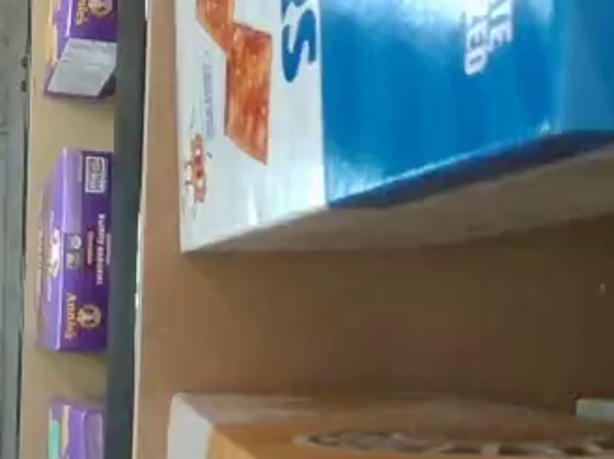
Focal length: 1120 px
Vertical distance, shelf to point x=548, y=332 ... 0.0 centimeters
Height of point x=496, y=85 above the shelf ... 19.8 centimeters
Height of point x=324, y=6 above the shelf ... 13.7 centimeters
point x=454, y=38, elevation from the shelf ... 18.6 centimeters
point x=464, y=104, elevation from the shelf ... 18.9 centimeters
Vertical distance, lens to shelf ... 31.9 centimeters
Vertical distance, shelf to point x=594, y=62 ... 21.4 centimeters
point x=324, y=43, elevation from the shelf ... 13.6 centimeters
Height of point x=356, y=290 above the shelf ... 0.0 centimeters
